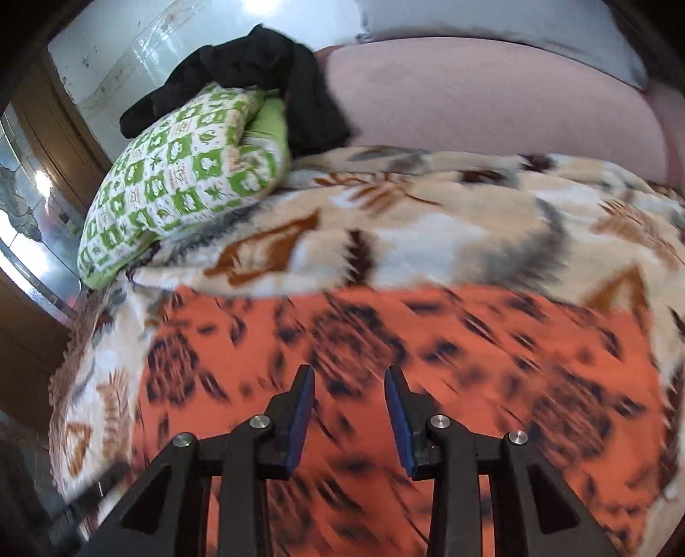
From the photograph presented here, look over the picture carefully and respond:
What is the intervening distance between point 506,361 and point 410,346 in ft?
0.23

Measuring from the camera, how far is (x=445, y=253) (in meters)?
0.23

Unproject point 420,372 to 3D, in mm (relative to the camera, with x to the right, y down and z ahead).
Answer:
(50, 48, 168)

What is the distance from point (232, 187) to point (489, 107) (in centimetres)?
35.6

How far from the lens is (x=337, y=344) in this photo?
19.4 cm

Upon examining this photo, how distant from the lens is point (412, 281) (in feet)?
0.75

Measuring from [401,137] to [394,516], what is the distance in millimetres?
406

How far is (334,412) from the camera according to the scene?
16.6 cm

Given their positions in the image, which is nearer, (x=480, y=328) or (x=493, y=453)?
(x=493, y=453)

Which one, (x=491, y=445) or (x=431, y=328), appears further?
(x=431, y=328)

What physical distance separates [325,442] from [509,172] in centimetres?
36.7

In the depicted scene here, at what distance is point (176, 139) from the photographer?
0.25 metres

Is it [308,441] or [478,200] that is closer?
[308,441]

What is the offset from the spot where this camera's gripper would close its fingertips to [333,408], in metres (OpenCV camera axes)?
(-0.010, 0.036, 0.038)

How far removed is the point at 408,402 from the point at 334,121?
0.36 meters

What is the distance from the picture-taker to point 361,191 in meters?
0.31

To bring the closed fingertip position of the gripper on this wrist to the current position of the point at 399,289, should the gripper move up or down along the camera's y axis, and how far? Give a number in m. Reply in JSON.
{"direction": "up", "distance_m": 0.046}

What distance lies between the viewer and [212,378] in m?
0.20

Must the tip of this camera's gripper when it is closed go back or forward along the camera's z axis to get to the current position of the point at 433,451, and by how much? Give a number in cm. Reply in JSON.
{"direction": "back", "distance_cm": 6.5}

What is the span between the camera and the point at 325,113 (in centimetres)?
30.1

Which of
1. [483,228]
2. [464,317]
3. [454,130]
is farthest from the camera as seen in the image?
[454,130]

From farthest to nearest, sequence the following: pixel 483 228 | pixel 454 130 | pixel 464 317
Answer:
pixel 454 130 → pixel 483 228 → pixel 464 317

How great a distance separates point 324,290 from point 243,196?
0.574ft

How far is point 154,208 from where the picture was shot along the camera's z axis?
0.28m

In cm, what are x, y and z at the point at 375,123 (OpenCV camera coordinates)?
(4.0, -24.6, 30.3)

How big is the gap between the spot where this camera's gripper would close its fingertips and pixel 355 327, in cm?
7.0

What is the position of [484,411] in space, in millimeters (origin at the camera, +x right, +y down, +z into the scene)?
(88, 70, 141)
